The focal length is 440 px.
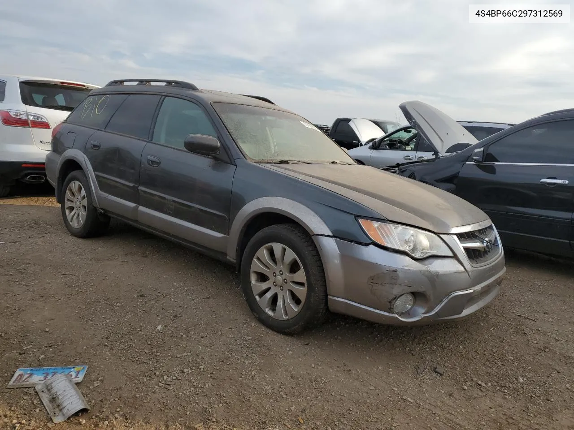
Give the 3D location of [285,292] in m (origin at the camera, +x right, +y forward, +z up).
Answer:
(-0.01, 2.84, -0.50)

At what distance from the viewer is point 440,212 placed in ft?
9.36

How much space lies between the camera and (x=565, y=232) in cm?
409

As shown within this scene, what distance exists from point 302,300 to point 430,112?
3.86 metres

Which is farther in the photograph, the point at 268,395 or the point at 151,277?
the point at 151,277

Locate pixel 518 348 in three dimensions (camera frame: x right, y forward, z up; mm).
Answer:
(1543, 2930, -891)

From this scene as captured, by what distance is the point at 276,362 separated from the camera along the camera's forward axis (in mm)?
2570

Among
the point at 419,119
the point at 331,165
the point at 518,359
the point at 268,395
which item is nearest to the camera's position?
the point at 268,395

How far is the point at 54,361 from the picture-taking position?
2.41 meters

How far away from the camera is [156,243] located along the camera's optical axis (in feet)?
15.4

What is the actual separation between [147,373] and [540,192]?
3896mm

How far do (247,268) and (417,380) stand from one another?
1.28m

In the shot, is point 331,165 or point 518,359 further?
point 331,165

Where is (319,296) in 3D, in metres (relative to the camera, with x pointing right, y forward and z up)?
(0.20, 2.65, -0.49)

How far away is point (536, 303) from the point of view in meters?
3.70

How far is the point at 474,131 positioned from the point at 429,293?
17.4 ft

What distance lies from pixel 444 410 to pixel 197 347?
1431 mm

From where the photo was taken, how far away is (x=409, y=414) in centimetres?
221

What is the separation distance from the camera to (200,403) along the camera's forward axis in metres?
2.17

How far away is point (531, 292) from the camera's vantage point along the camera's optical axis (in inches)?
155

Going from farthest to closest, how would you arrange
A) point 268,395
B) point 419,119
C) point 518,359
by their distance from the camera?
point 419,119 > point 518,359 > point 268,395

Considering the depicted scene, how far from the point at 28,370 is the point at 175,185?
169 centimetres

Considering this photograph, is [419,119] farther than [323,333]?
Yes
